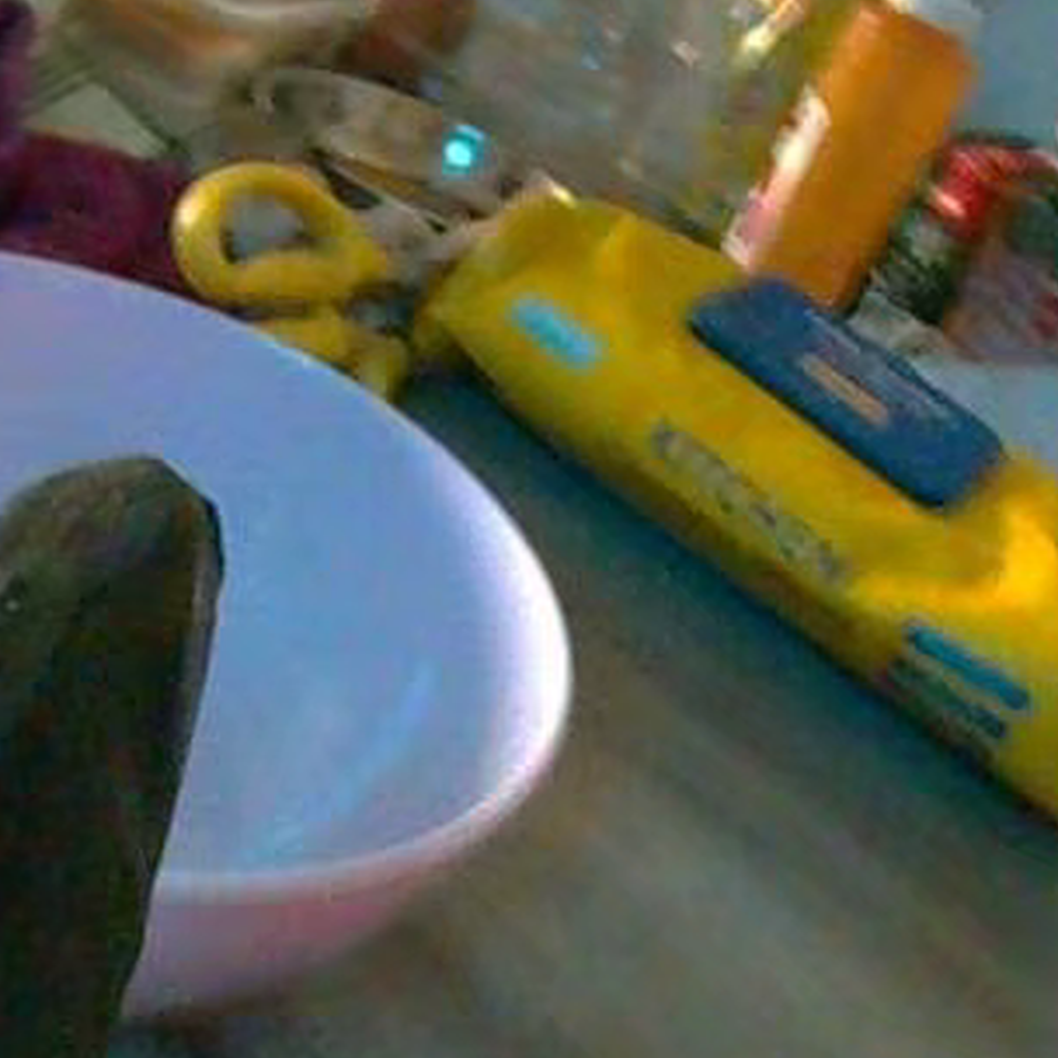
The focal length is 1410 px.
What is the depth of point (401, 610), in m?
0.234
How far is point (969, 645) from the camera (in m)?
0.319
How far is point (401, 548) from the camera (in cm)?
23.9
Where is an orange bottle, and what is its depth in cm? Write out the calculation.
Pixel: (889, 88)
Edge pixels: (816, 76), (938, 144)
Size in pixels = sqrt((938 - 816)**2 + (144 - 76)**2) = 140 px
True size ~ 4.9 cm
Distance = focal length * true size / size in pixels = 1410 * 4.9 / 140 = 49.4 cm
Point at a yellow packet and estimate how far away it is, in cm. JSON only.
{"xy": [976, 603], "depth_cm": 32.5}
